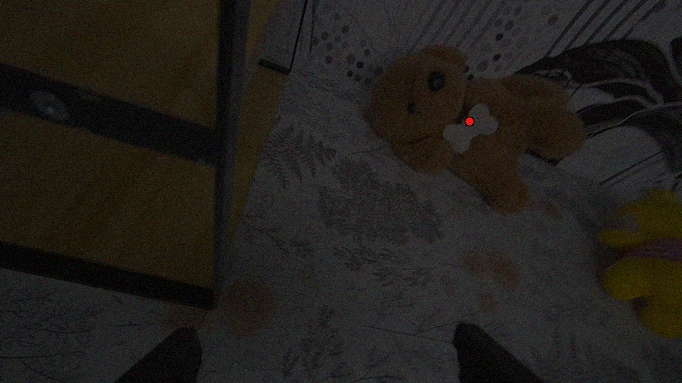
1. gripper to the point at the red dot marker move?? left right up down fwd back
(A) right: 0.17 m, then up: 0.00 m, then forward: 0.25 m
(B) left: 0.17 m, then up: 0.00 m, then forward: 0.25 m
(A) right: 0.17 m, then up: 0.00 m, then forward: 0.25 m
